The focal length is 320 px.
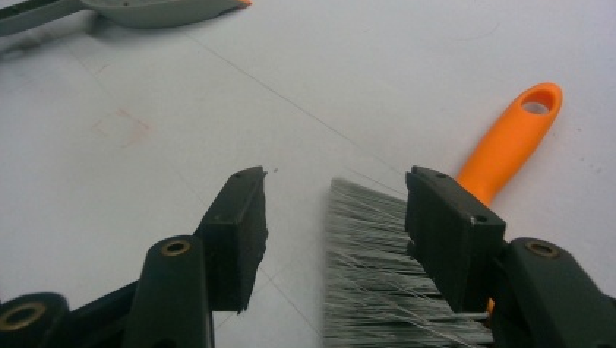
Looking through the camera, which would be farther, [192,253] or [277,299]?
[277,299]

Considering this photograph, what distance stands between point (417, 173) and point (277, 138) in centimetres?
13.0

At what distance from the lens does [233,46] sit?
0.29 m

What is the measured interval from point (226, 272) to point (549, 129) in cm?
20.9

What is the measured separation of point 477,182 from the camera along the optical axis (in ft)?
0.54

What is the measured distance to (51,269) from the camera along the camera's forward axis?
171mm

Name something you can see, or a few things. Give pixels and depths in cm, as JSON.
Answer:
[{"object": "brush", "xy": [407, 282], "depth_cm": 14.5}]

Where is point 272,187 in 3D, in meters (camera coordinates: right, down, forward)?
(-0.021, 0.008, 0.187)

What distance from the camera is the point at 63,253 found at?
6.93 inches

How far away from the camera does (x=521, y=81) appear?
217mm

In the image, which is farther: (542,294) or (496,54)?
(496,54)

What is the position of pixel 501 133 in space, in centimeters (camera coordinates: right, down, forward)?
(10.8, -2.3, 17.7)

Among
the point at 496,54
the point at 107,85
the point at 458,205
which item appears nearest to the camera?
the point at 458,205

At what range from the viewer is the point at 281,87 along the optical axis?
242mm

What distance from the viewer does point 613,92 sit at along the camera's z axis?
202 millimetres

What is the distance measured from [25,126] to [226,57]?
166 mm

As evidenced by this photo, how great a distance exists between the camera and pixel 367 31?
27.5 cm

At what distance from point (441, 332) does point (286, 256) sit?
0.251 feet
